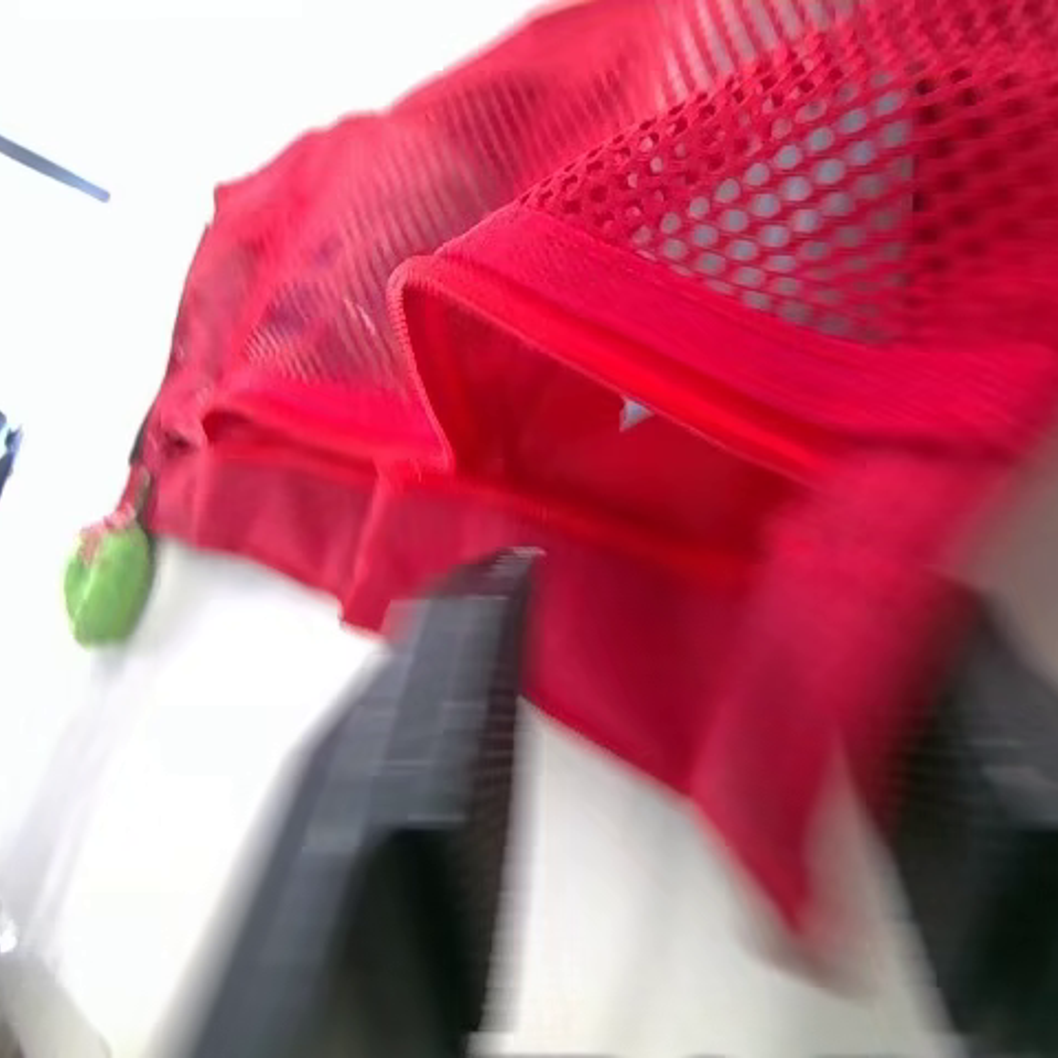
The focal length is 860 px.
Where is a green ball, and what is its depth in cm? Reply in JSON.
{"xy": [106, 574], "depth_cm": 33.3}
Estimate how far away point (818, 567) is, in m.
0.073
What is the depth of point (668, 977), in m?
0.123
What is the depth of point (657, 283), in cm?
10.2
